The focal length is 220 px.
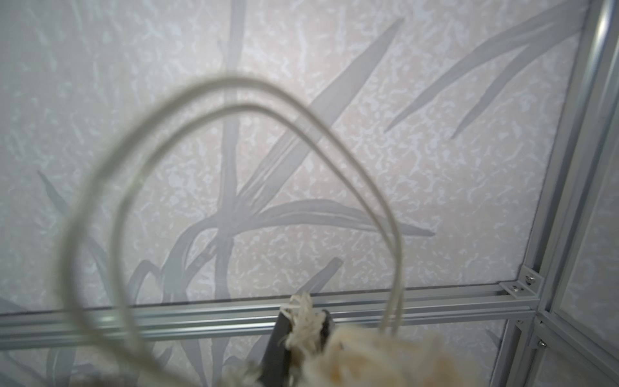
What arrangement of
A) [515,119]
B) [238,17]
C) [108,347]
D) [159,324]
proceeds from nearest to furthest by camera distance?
[238,17] → [515,119] → [159,324] → [108,347]

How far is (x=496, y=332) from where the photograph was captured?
350 millimetres

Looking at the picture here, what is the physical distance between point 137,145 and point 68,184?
0.110m

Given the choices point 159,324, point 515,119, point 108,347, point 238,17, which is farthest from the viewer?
point 108,347

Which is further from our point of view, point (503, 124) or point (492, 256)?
point (492, 256)

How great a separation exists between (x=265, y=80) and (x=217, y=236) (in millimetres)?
198

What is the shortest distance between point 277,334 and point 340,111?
23.1 cm

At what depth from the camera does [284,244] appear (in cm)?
30.7

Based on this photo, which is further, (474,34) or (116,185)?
(116,185)

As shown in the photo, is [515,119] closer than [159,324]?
Yes

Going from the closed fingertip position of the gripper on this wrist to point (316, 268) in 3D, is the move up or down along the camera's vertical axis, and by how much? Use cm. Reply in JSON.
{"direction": "down", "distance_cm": 5.1}

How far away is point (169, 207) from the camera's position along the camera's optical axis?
29.0cm

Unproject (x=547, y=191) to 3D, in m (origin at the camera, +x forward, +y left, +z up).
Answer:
(0.274, -0.311, 0.004)

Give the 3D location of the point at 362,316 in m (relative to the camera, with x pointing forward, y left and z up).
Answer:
(0.305, -0.084, -0.160)

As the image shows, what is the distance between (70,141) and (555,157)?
0.590 metres

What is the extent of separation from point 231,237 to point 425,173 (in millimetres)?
270

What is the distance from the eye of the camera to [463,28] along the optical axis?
0.230 meters

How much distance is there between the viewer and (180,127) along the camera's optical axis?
260 mm

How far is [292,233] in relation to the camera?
0.302 m

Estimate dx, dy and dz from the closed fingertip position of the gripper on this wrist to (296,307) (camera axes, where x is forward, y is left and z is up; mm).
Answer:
(8, 4, 1)

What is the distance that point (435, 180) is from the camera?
28.0 centimetres

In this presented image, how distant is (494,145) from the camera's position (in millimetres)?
265

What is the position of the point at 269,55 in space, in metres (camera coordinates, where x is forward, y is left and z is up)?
(0.238, 0.036, 0.142)

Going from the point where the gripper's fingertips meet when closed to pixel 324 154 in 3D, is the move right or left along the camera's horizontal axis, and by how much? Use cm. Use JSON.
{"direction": "right", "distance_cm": 2.7}

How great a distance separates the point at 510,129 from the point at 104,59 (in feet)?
1.544

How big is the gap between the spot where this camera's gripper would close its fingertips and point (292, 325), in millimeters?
8

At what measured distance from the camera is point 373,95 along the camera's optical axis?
250 millimetres
